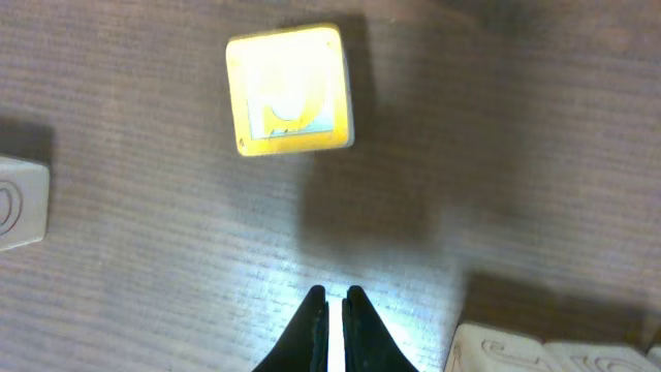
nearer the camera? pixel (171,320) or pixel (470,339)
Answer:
Pixel (470,339)
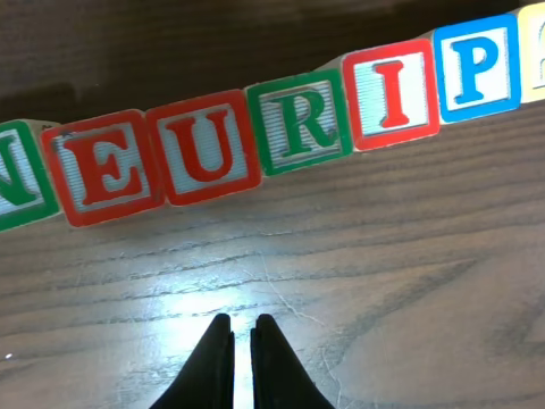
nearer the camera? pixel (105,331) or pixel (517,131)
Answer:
Pixel (105,331)
